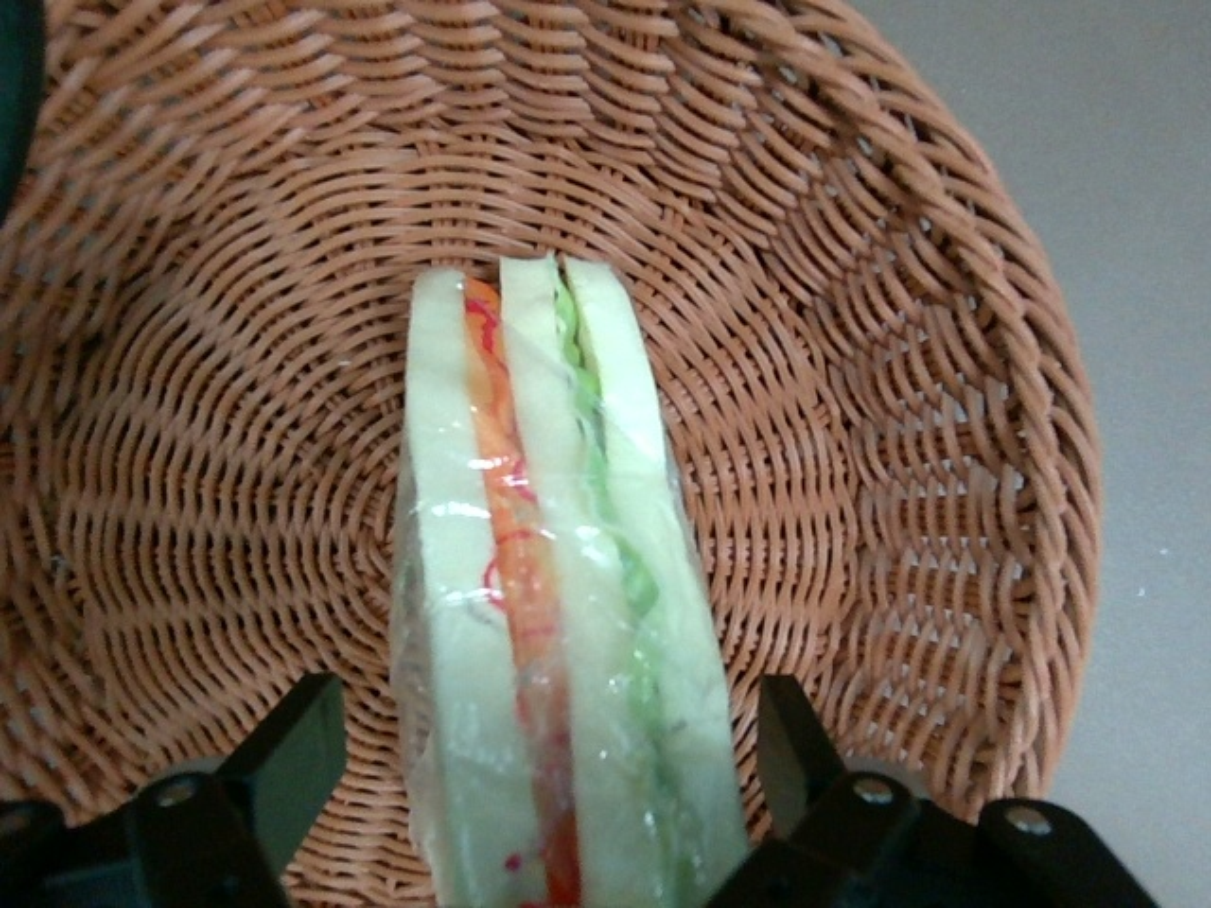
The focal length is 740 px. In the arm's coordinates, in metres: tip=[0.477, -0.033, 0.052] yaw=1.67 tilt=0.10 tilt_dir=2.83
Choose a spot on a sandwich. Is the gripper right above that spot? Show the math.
Sandwich: at (561, 606)
Where the gripper would land: (556, 699)
Gap right in the image: about 0.002 m
Gap up in the image: about 0.033 m
Image right, in the arm's axes = (cos(yaw), sin(yaw)) = (cos(1.67), sin(1.67)) = (-0.099, 0.995)
Image up, in the arm's axes = (-sin(yaw), cos(yaw)) = (-0.995, -0.099)
Move = gap right * image right + gap up * image up = 0.002 * (-0.099, 0.995) + 0.033 * (-0.995, -0.099) = (-0.033, -0.001) m
New position = tip + move = (0.477, -0.033) + (-0.033, -0.001) = (0.444, -0.034) m
Distance to move = sqrt((-0.033)^2 + (-0.001)^2) = 0.033 m
Lined up (within 0.02 m)? 0.033 >= 0.02, so no
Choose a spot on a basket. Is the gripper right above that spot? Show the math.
Basket: at (852, 362)
Where the gripper would land: (556, 699)
Gap right in the image: about 0.078 m
Gap up in the image: about 0.076 m
Image right, in the arm's axes = (cos(yaw), sin(yaw)) = (cos(1.67), sin(1.67)) = (-0.099, 0.995)
Image up, in the arm's axes = (-sin(yaw), cos(yaw)) = (-0.995, -0.099)
Move = gap right * image right + gap up * image up = 0.078 * (-0.099, 0.995) + 0.076 * (-0.995, -0.099) = (-0.083, 0.070) m
New position = tip + move = (0.477, -0.033) + (-0.083, 0.070) = (0.394, 0.037) m
Distance to move = sqrt((-0.083)^2 + 0.070^2) = 0.109 m
Lined up (within 0.02 m)? 0.109 >= 0.02, so no
